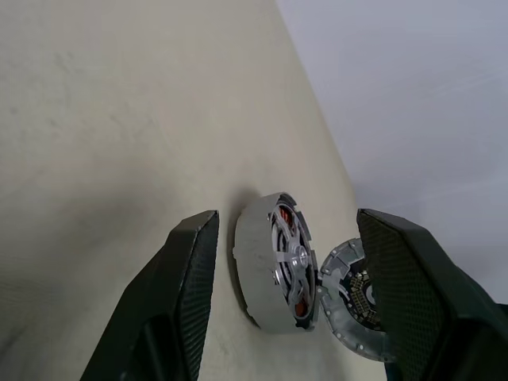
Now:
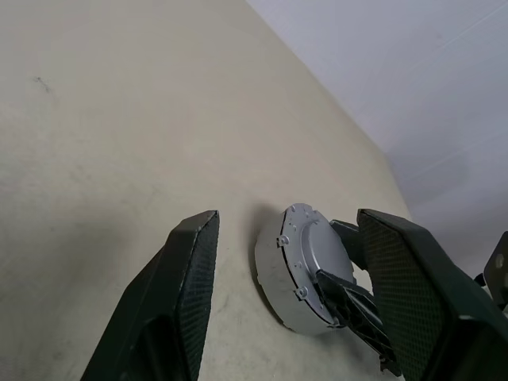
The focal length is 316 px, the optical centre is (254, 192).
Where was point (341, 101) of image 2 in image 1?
[325, 116]
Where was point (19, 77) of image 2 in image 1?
out of view
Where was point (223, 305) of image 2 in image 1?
hidden
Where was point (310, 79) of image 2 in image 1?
[304, 85]
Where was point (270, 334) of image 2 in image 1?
[232, 323]
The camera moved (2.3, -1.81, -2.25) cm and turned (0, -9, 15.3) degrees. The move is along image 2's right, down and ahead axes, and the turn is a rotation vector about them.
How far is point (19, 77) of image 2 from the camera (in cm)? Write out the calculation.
Match in image 1: out of view, so can't triangulate
Depth by eye ≈ 14.6 cm
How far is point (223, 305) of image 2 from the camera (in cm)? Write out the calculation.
Match in image 1: hidden, so can't triangulate
Depth by eye ≈ 16.9 cm
